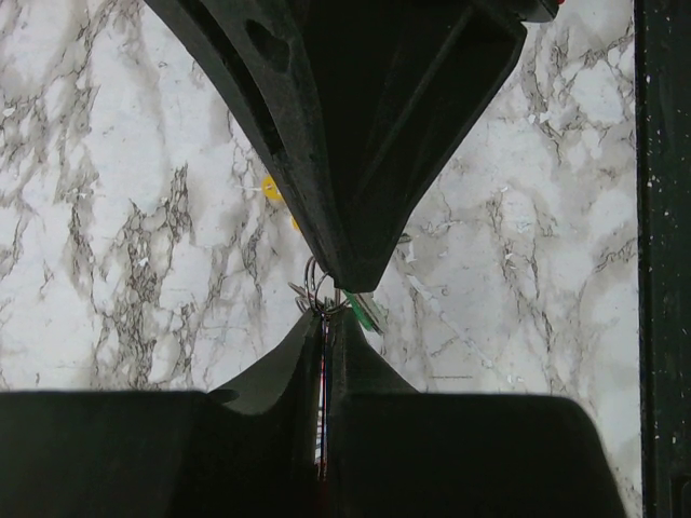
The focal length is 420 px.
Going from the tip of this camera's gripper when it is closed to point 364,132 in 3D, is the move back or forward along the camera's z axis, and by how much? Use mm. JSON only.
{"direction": "back", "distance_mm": 53}

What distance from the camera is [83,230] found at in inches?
14.34

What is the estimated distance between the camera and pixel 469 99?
0.344ft

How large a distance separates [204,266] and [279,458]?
1.047 feet

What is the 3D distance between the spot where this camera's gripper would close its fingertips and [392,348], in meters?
0.188

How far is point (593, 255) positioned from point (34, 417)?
14.40 inches

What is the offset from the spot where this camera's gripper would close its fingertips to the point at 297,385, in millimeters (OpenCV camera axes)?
(-3, 5, -68)

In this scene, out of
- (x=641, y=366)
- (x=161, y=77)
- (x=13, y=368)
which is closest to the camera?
(x=641, y=366)

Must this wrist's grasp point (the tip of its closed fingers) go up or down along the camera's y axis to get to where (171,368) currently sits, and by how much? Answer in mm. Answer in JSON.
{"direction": "down", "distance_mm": 65}

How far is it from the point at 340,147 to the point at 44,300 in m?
0.371

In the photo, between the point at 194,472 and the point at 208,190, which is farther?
the point at 208,190

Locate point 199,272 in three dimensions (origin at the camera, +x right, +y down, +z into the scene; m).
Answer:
(-0.124, 0.006, 0.349)

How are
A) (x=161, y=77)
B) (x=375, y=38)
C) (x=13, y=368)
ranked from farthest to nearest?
(x=161, y=77) → (x=13, y=368) → (x=375, y=38)

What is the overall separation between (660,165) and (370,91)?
348 millimetres

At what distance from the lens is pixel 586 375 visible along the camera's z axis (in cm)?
31.3

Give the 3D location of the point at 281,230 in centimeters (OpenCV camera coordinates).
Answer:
(-5.6, -2.8, 35.0)

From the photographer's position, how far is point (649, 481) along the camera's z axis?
0.978ft

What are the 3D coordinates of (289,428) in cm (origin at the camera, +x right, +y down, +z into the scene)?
(-0.8, 2.1, 5.5)

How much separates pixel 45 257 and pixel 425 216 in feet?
1.072

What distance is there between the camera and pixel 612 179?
0.337m

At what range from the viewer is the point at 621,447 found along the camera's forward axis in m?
0.303

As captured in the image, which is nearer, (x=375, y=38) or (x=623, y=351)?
(x=375, y=38)

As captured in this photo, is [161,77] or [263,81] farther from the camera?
[161,77]

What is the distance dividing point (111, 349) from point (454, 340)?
10.85 inches

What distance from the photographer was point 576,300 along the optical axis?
323mm

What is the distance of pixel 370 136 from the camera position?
3.87 inches

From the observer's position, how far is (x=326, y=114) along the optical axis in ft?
0.287
